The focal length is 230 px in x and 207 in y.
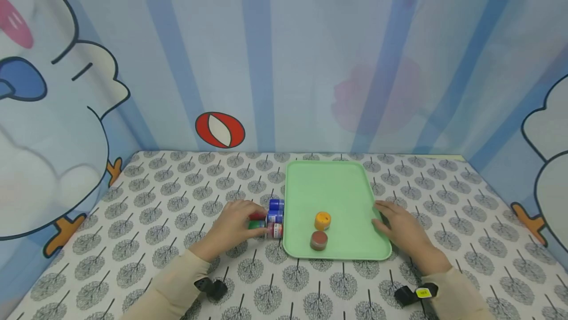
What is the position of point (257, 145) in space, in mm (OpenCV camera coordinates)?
(-83, -50, 693)

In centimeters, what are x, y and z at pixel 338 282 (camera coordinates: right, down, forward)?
(9.9, 25.0, 42.7)

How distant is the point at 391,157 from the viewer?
0.690m

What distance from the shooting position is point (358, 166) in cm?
66.2

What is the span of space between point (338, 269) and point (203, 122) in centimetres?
51.9

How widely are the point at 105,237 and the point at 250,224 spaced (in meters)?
0.308

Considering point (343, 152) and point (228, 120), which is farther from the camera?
point (343, 152)

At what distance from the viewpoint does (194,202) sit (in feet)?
1.841

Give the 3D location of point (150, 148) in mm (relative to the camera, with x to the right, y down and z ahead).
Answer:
(-415, -41, 708)

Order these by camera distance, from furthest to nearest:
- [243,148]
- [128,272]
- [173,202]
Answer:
[243,148], [173,202], [128,272]

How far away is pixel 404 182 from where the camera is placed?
62.1cm

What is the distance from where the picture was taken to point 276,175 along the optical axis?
24.96 inches

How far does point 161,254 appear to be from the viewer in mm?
460

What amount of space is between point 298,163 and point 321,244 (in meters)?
0.265

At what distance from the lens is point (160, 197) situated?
1.867 feet

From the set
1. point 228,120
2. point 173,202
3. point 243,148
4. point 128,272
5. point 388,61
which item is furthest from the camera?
point 243,148

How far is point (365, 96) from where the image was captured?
1.882 ft

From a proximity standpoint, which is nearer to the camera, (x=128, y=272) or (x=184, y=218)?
(x=128, y=272)

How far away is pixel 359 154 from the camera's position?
2.313ft

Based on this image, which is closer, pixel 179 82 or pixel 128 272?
pixel 128 272

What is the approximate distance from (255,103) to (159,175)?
1.111ft

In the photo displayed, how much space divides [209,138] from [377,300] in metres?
0.582

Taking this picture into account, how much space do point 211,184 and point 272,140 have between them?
220mm
